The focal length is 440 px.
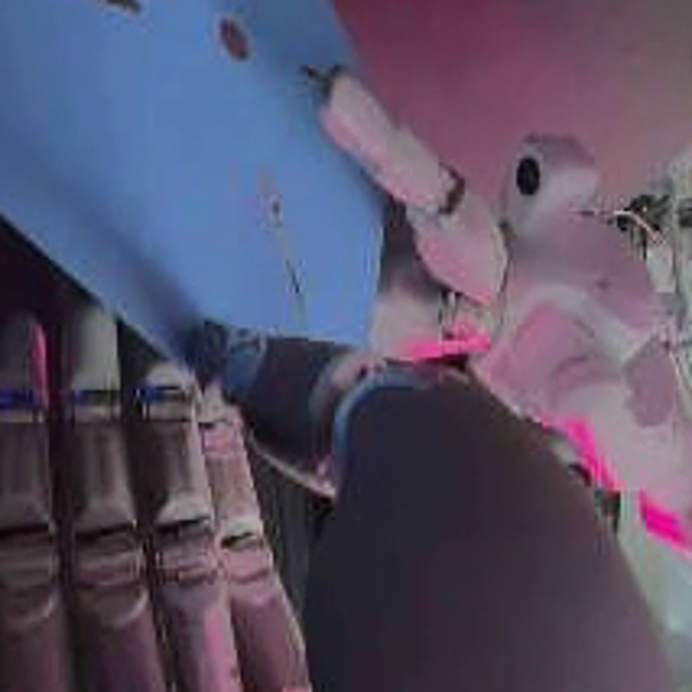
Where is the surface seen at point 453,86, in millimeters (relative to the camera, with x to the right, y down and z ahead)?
(107, -212, 416)

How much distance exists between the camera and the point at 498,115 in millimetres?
454

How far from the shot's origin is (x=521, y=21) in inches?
13.04

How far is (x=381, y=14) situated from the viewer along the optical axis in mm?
335

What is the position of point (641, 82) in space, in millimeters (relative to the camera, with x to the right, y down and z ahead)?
(296, -226, 371)

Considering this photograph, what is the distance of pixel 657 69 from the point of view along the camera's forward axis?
0.348 metres

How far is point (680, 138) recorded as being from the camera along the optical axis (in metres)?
0.434

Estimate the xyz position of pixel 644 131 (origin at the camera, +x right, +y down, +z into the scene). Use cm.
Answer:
(34.8, -21.7, 43.9)

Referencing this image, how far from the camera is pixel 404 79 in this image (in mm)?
409

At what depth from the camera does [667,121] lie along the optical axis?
414 millimetres

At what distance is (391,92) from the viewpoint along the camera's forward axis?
430 mm

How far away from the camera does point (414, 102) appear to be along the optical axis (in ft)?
1.453
